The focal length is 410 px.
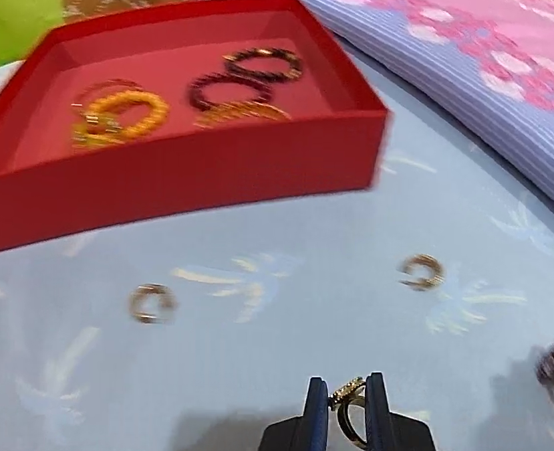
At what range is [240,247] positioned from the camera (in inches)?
7.68

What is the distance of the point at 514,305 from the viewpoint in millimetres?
170

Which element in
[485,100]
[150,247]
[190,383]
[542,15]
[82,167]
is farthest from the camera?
[542,15]

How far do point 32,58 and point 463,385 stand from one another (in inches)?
14.92

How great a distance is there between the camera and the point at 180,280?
0.597 feet

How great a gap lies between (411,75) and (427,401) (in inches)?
9.72

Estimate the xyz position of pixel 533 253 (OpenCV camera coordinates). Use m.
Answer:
(0.139, 0.012, 0.192)

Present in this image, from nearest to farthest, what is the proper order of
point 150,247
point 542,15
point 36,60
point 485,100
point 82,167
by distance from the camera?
point 82,167 < point 150,247 < point 485,100 < point 36,60 < point 542,15

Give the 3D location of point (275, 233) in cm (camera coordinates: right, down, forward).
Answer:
(-0.1, 0.4, 20.1)

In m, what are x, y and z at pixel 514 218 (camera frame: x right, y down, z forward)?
(0.138, -0.008, 0.212)

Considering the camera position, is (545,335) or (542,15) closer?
(545,335)

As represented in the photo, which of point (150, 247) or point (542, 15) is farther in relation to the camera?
point (542, 15)

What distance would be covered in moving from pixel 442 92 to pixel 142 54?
0.891 feet

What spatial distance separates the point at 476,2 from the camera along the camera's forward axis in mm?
425

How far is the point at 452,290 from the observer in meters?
0.18

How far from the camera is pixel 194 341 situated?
161 mm

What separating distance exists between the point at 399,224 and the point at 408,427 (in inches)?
5.35

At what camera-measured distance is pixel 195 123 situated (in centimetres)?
27.1

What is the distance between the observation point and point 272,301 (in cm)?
17.4

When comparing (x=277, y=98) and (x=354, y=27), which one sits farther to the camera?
(x=354, y=27)

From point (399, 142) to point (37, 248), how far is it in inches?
8.95

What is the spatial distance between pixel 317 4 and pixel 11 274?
36.0 centimetres

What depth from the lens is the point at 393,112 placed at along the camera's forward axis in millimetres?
287
